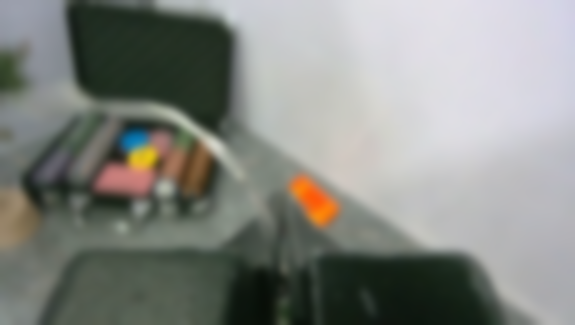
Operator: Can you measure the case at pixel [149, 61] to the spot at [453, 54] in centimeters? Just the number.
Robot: 52.5
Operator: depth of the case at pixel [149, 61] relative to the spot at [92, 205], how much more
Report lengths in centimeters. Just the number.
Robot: 10.0
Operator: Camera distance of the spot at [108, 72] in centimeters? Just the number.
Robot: 57.9
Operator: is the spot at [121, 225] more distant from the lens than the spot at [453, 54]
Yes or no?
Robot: Yes
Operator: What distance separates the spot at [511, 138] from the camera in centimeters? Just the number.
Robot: 36.8
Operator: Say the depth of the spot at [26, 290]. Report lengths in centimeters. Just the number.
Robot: 38.7
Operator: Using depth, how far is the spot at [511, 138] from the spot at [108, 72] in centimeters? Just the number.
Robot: 69.1
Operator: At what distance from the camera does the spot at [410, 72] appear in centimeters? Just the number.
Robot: 40.5
